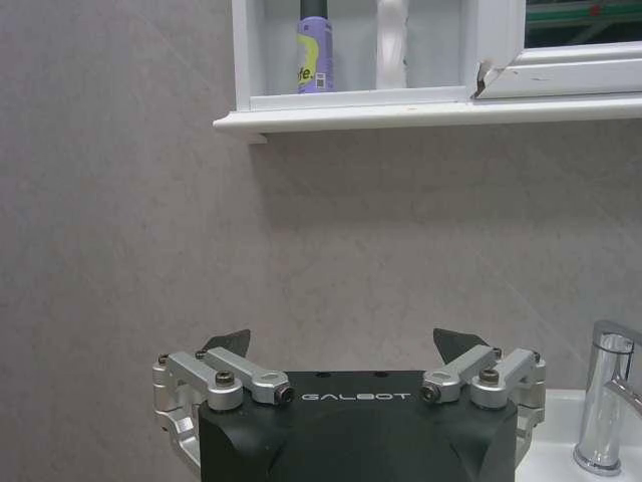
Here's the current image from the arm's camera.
the spot at pixel (73, 266) z-depth:
63.6 centimeters
the spot at pixel (288, 74) compared to the spot at pixel (17, 278), nearer:
The spot at pixel (288, 74)
the spot at pixel (203, 310) observed depth:
61.8 centimeters
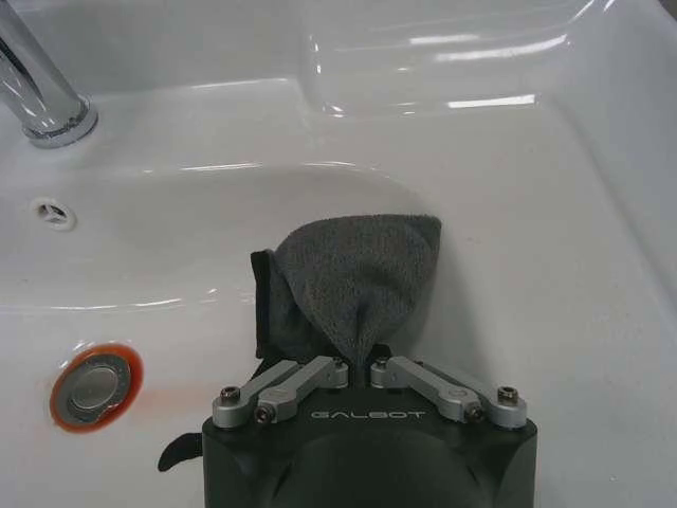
the spot at pixel (189, 19) z-depth:
28.7 centimeters
the spot at pixel (81, 180) observed depth:
28.6 centimeters
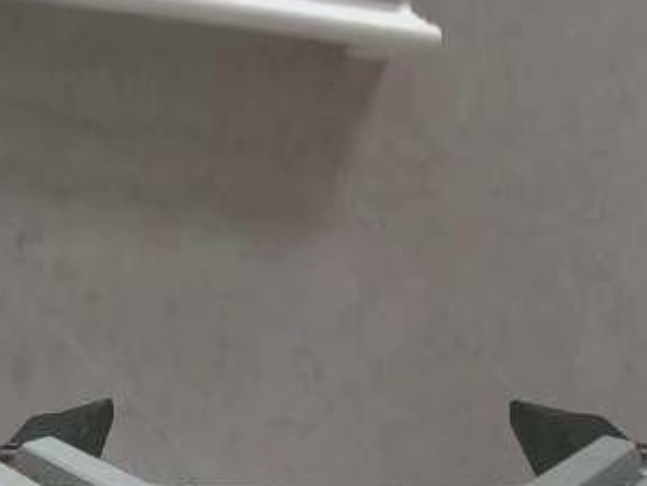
the spot at pixel (558, 309) z-depth:
59.4 centimeters
the spot at pixel (151, 382) observed depth:
56.3 centimeters
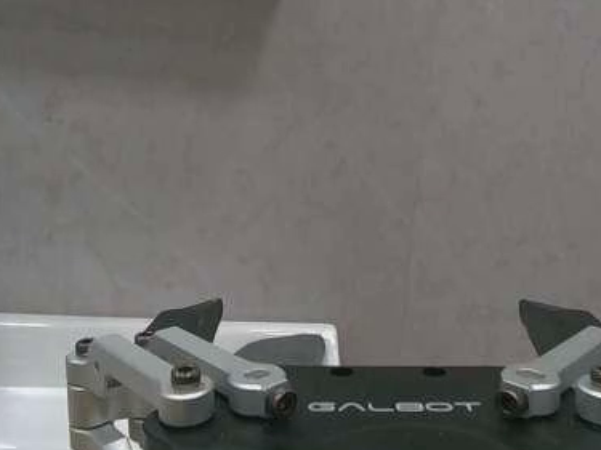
the spot at pixel (297, 4) z-depth:
62.5 centimeters
the spot at pixel (409, 37) observed depth:
64.7 centimeters
